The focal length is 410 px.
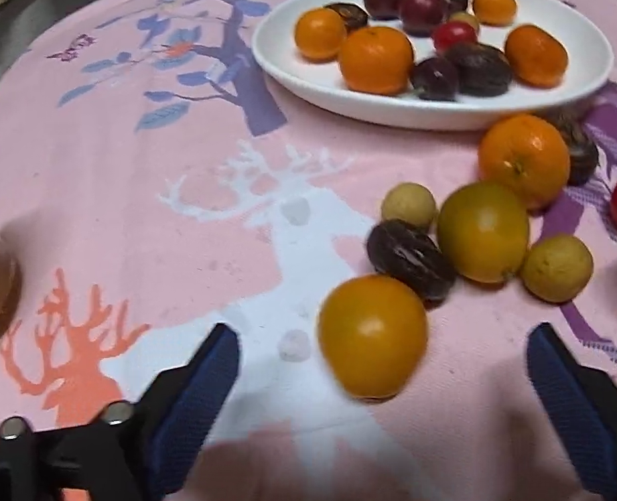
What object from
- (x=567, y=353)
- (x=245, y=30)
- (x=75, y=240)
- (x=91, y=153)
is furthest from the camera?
(x=245, y=30)

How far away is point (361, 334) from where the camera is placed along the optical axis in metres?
0.121

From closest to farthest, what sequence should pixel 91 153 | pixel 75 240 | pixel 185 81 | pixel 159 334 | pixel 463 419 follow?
pixel 463 419, pixel 159 334, pixel 75 240, pixel 91 153, pixel 185 81

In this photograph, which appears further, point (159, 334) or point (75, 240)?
point (75, 240)

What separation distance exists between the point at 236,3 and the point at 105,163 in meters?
0.256

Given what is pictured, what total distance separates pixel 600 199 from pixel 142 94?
1.064 feet

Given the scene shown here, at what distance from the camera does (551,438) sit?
111 mm

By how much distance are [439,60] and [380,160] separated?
68 millimetres

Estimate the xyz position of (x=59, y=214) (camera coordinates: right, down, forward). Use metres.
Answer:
(-0.157, -0.019, 0.222)

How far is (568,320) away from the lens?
13.6cm

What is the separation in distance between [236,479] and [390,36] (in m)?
0.228

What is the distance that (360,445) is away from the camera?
0.412 ft

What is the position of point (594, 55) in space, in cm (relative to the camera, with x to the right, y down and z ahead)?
(18.9, -13.2, 20.6)

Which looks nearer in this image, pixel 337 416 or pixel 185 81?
pixel 337 416

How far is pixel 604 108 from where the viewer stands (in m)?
0.198

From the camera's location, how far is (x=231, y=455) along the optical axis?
130 millimetres

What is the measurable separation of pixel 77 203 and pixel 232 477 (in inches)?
7.24

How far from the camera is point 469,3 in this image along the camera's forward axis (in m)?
0.302

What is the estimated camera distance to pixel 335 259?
6.87 inches

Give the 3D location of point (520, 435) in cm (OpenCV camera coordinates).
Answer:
(6.8, 6.4, 11.5)

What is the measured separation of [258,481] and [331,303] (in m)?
0.067

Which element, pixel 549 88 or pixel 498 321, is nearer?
pixel 498 321

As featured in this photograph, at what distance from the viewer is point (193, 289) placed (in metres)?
0.176
